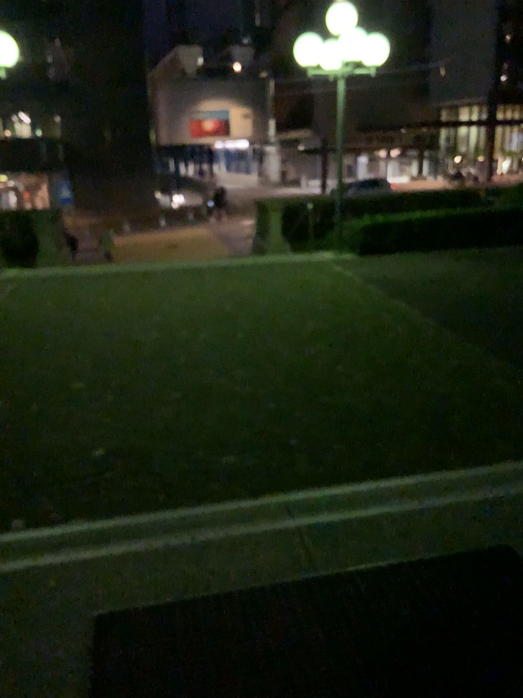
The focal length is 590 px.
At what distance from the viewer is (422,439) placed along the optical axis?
401 centimetres

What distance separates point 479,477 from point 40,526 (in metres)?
2.24

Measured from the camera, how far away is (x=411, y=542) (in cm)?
231

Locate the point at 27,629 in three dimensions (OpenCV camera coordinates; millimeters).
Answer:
(-768, 950, 1948)

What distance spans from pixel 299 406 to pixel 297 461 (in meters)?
0.87

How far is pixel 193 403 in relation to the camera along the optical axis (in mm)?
4730

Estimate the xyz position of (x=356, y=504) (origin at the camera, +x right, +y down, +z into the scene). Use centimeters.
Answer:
(43, 73, 264)

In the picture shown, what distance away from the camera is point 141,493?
3.48 m

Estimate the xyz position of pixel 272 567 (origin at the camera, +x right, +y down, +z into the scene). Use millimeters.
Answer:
(45, 838, 2195)

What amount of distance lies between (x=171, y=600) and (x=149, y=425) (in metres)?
2.38

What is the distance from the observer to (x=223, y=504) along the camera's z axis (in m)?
2.81

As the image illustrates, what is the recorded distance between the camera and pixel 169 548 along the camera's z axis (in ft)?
7.66

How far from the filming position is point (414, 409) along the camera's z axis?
14.6 feet

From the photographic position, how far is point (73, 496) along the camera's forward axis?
344 cm

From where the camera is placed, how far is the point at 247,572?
2168 mm
